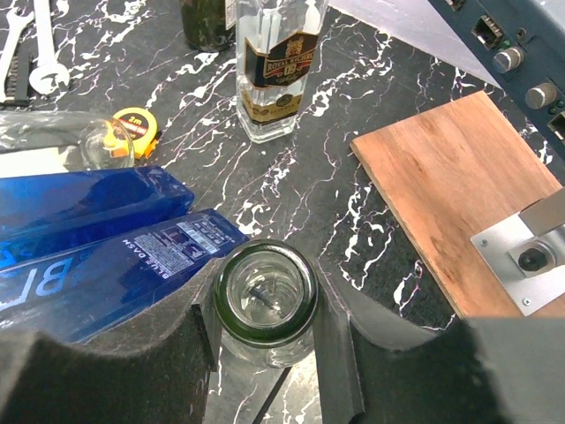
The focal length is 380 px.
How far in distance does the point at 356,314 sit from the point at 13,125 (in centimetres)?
37.0

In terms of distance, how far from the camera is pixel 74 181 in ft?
0.953

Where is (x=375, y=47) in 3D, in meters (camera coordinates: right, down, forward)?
(0.138, -0.244, 0.572)

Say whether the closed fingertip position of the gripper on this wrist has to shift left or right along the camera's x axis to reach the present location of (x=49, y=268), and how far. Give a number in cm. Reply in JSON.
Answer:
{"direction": "left", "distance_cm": 12.4}

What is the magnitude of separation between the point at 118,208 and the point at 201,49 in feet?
1.043

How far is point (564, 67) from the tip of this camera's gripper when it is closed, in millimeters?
156

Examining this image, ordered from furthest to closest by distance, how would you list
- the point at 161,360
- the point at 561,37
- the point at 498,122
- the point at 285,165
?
the point at 498,122
the point at 285,165
the point at 561,37
the point at 161,360

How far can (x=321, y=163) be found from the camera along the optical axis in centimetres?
47.8

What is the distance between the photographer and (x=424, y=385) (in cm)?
4.7

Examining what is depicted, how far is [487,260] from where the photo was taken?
1.427 ft

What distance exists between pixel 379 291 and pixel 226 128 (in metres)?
0.268

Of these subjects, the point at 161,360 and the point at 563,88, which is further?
the point at 563,88

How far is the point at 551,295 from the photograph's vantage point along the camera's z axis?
425mm

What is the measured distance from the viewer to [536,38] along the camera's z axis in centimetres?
17.5

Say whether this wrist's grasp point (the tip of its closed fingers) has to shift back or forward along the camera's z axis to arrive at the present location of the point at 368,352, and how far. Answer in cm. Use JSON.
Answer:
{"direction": "back", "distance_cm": 9.0}

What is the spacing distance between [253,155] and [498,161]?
31.4 centimetres

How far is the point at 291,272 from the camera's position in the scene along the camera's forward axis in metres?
0.135

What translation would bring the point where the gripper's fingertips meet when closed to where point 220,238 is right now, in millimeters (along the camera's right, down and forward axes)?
(-52, 3, 199)

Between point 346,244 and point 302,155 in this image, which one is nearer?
point 346,244

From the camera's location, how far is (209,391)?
103 millimetres

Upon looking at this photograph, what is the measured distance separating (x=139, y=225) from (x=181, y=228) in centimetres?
3.5

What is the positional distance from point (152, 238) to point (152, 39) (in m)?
0.362

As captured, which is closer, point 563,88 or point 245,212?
point 563,88

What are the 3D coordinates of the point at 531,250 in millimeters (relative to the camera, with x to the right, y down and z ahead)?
(258, 40, 401)

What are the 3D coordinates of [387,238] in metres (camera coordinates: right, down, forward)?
(0.121, 0.030, 0.448)

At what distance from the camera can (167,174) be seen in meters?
0.396

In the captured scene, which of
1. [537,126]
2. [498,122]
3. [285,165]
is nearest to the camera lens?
[537,126]
